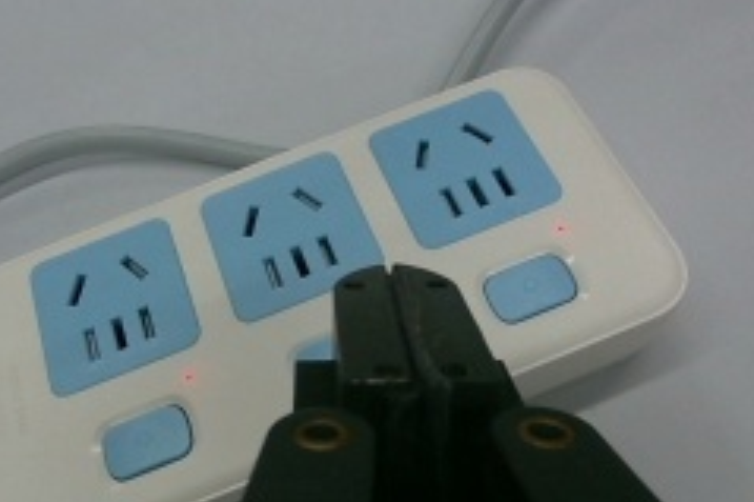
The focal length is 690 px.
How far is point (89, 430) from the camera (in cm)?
14.0
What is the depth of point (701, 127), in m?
0.19
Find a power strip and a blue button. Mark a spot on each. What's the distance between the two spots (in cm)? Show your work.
Power strip: pixel (99, 358), depth ≈ 14.6 cm
Blue button: pixel (531, 285), depth ≈ 14.2 cm
Gap in the image plane ≈ 9.2 cm
Depth gap = 14.6 - 14.2 = 0.4 cm
Distance = sqrt(gap in the image plane^2 + depth gap^2) = sqrt(9.2^2 + 0.4^2) = 9.2 cm
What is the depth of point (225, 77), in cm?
21.7
